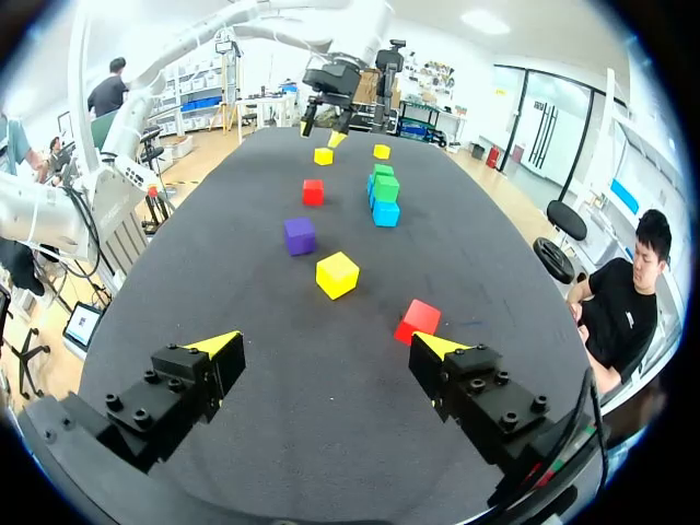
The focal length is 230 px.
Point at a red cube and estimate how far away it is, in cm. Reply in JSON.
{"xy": [421, 317], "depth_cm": 18.5}
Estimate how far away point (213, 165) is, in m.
2.30
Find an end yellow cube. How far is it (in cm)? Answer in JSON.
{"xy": [383, 152], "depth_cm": 54.6}
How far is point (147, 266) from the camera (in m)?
0.23
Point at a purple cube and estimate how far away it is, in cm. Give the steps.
Location: (300, 234)
Endpoints: (297, 218), (302, 253)
Apparent size = √((302 - 297)² + (253 - 218)²) = 35 px
Physical size ≈ 4.2 cm
Distance from the camera = focal length · physical size / apparent size = 230 · 4.2 / 35 = 27.6 cm
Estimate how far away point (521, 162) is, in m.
3.38
